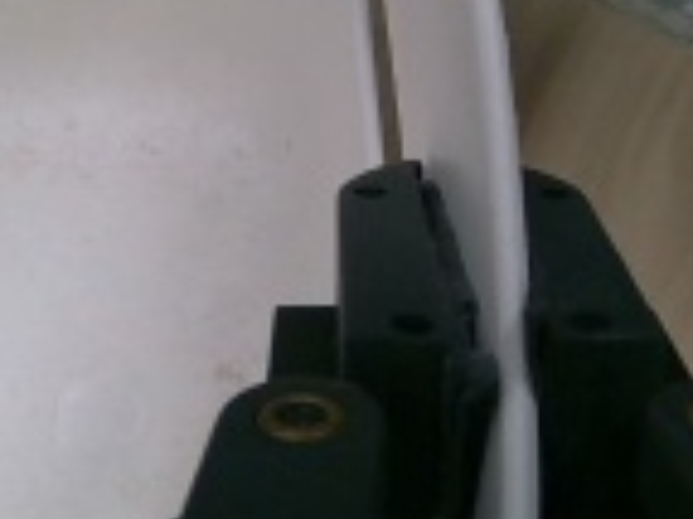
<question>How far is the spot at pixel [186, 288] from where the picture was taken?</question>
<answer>22.0 cm</answer>
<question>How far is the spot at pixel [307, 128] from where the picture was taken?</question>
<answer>22.1 cm</answer>
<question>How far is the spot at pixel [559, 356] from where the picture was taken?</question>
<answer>7.6 cm</answer>
